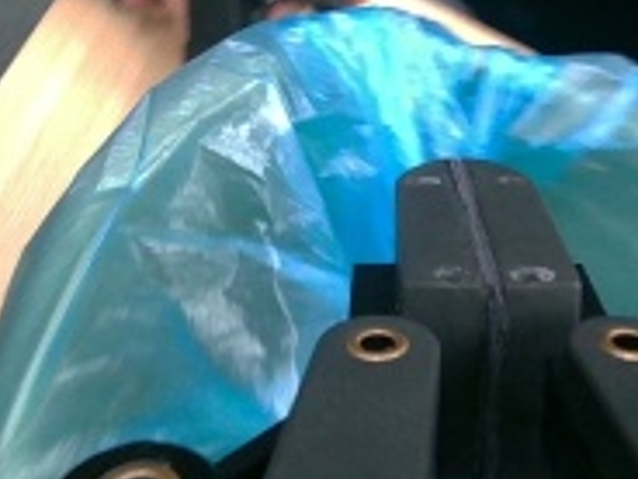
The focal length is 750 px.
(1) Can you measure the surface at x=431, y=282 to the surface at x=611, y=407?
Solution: Approximately 2.5 centimeters
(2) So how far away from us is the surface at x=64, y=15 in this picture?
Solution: Approximately 39.6 centimeters
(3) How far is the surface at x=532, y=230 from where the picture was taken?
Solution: Approximately 8.9 centimeters
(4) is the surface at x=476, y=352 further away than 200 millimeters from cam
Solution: Nope
